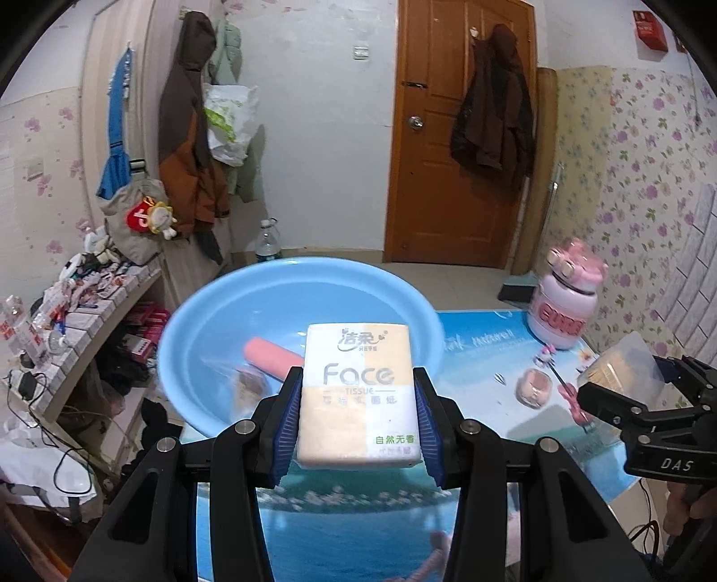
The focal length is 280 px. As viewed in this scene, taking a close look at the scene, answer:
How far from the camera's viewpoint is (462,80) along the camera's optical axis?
3.543 ft

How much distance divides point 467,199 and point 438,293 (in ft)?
2.05

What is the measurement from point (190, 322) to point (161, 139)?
0.90 m

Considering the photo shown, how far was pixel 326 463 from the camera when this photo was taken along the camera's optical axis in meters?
0.09

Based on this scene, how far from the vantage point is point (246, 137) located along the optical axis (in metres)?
0.92

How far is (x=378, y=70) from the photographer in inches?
42.30

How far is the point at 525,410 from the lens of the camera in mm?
256

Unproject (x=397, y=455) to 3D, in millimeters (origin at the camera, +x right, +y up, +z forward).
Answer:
(14, -55, 87)

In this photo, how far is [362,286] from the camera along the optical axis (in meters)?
0.32

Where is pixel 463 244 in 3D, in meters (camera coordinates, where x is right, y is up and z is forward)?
(0.688, 0.388, 1.684)

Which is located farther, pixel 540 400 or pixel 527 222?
pixel 527 222

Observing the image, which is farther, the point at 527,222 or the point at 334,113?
the point at 527,222

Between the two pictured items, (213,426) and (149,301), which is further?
(149,301)

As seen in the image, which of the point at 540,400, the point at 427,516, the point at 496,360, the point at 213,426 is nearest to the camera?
the point at 213,426

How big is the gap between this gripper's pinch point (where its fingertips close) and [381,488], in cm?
13.8

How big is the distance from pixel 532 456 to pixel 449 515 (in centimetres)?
17.0

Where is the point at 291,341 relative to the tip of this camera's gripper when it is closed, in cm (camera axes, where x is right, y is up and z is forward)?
(-8.3, -1.2, 20.3)

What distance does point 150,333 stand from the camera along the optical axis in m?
0.87

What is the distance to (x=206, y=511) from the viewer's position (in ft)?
0.51

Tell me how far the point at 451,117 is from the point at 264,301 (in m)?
1.52

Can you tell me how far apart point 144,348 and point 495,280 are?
6.351 ft

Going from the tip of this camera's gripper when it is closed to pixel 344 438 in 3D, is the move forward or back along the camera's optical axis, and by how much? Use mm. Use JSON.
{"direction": "back", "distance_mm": 40}

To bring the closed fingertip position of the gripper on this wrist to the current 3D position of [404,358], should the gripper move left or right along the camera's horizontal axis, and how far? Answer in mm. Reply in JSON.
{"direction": "right", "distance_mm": 20}

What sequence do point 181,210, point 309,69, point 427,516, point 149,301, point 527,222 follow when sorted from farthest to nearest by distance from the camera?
1. point 527,222
2. point 309,69
3. point 149,301
4. point 181,210
5. point 427,516

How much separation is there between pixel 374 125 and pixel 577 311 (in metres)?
1.40

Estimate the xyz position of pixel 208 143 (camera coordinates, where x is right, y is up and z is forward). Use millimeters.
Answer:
(-557, 596, 788)

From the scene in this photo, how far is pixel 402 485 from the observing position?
0.643 ft
